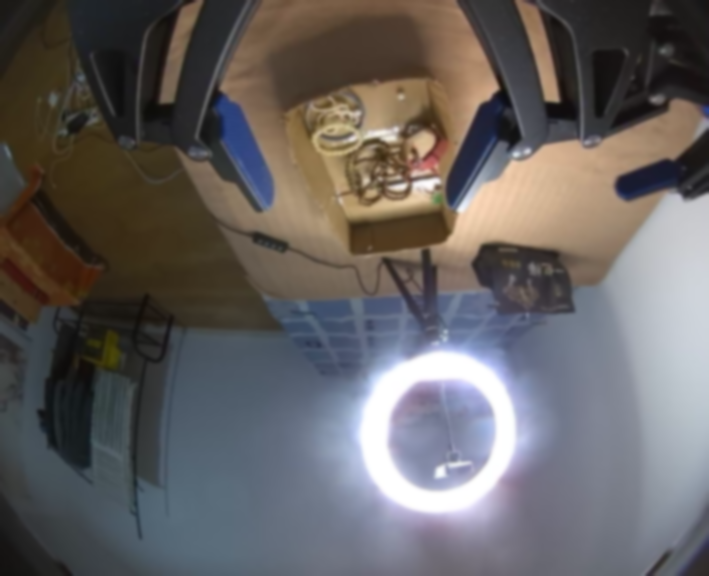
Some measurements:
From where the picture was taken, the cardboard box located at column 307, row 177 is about 30.7 cm away.
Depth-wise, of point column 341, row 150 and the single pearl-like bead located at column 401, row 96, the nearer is the single pearl-like bead located at column 401, row 96.
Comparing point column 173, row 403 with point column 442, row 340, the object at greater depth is point column 173, row 403.
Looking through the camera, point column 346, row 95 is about 25.4 cm away.
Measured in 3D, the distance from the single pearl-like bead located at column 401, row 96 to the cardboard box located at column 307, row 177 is 14.8 cm.
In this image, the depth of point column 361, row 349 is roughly 111.7 cm.
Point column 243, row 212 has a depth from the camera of 42.4 cm.
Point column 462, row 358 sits 41.6 cm from the camera.
